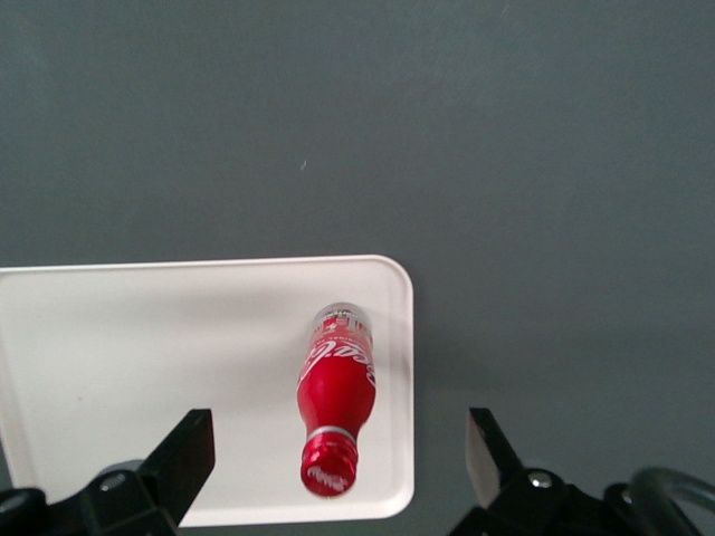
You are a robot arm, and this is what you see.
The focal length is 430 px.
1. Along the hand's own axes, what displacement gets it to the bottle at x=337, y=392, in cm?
0.4 cm left / 2.6 cm down / 8.0 cm forward.
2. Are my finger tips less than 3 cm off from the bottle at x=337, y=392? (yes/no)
No.
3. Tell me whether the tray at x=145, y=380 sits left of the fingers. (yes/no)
Yes.
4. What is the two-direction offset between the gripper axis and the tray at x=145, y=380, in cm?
17.9 cm left / 7.0 cm down.
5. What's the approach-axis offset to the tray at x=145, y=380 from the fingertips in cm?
20.7 cm.
